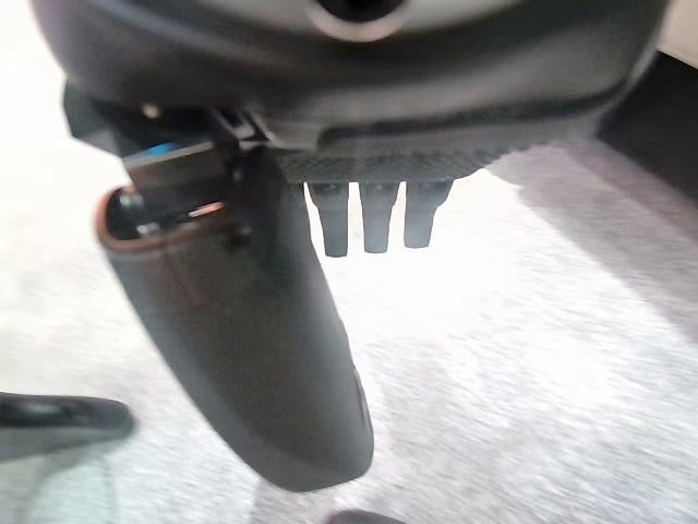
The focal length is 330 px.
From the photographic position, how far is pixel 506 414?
38.2cm

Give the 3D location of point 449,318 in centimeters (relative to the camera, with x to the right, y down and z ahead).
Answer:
(14.4, 6.3, 45.0)

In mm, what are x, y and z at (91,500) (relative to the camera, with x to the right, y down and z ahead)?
(-333, 300, 428)

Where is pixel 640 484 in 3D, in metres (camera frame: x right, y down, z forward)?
(0.302, 0.216, 0.326)

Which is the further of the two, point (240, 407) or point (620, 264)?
point (620, 264)

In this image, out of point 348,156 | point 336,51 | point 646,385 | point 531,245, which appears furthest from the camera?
point 531,245

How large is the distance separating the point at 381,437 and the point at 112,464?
36.9 centimetres

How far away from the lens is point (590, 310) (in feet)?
1.37

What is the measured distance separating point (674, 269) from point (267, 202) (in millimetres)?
577

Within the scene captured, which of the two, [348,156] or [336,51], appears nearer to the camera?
[336,51]

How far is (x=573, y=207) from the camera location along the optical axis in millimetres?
502

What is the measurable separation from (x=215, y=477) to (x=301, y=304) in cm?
46.3

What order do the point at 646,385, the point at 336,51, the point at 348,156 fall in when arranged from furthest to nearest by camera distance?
the point at 646,385 → the point at 348,156 → the point at 336,51

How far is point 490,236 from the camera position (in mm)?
503

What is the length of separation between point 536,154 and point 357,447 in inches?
25.20

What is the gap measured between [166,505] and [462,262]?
510 millimetres

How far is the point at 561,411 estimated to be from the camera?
0.37 meters

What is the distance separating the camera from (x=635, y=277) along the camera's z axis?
1.403 feet

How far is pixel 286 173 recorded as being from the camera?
0.07m

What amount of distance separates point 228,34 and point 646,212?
0.63 meters

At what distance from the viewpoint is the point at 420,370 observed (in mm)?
426

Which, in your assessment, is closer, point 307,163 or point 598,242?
point 307,163

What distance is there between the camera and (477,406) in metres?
0.39
